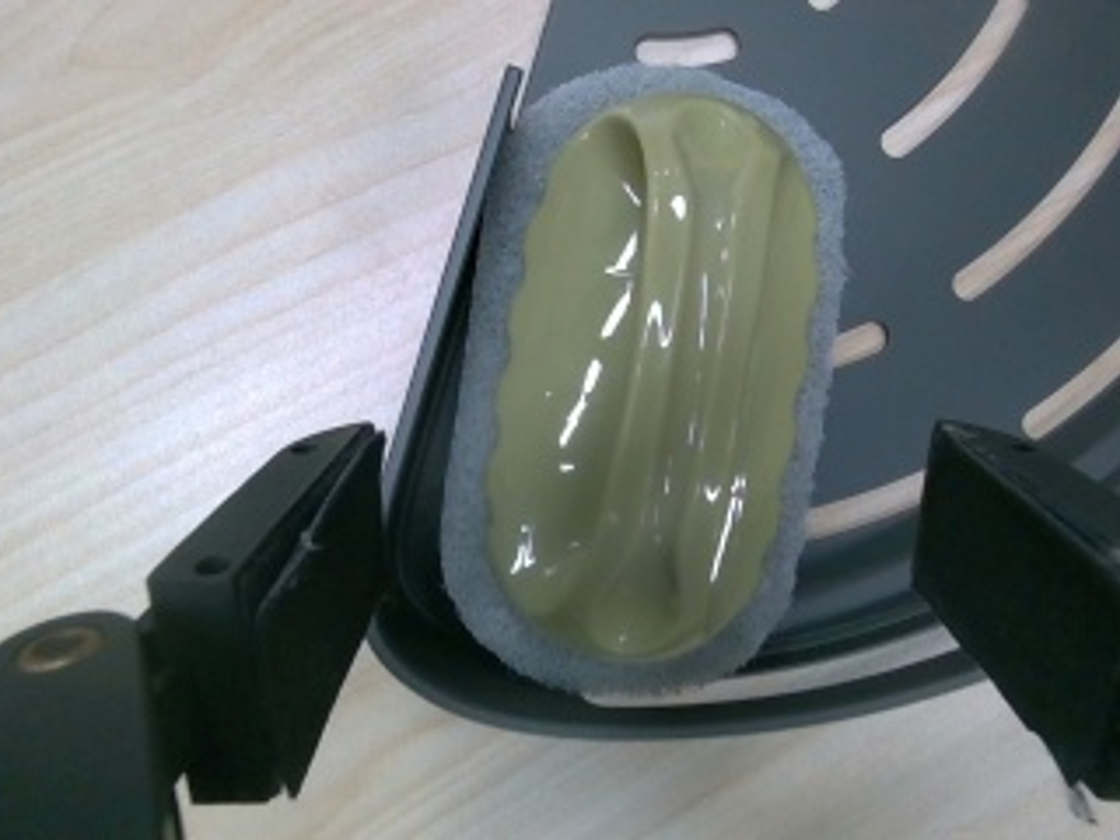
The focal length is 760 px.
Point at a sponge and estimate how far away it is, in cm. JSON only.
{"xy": [649, 369], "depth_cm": 14.4}
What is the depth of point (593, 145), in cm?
15.1
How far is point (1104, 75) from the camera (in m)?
0.196
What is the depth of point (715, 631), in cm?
15.9
